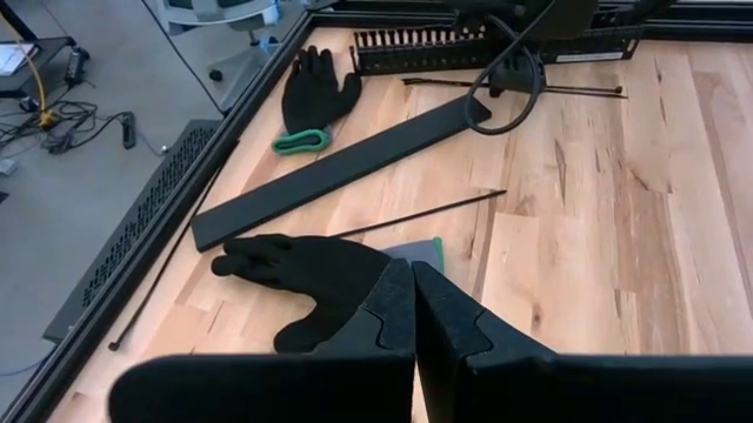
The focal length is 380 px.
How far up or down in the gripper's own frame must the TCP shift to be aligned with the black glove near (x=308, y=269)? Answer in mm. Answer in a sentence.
Go 124 millimetres down.
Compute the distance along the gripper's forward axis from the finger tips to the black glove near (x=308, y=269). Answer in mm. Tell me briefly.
About 239 millimetres, forward only.
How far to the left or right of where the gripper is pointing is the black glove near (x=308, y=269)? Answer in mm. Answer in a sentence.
My estimate is 81 millimetres to the left.
